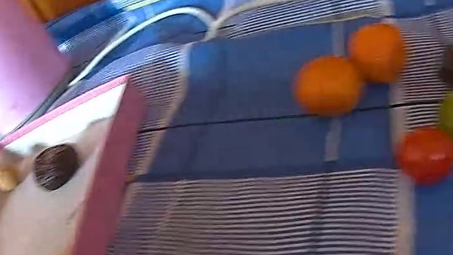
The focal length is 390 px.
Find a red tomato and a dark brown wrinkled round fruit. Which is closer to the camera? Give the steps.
Red tomato: at (424, 153), depth ~ 17.5 cm
Dark brown wrinkled round fruit: at (57, 162), depth ~ 27.0 cm
Depths: 17.5 < 27.0
Closer: red tomato
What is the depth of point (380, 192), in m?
0.19
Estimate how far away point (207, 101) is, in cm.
29.2
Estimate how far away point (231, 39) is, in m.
0.32
